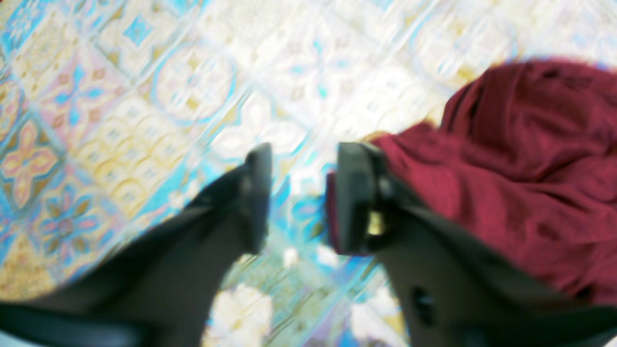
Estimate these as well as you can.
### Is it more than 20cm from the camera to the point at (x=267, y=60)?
yes

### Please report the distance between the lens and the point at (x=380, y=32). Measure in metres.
0.236m

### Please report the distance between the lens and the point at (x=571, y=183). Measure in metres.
0.187m

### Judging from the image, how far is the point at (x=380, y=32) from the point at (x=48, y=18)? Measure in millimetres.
373mm

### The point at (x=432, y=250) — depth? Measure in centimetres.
6.8cm

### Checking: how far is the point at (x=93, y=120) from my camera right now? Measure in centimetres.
26.0cm

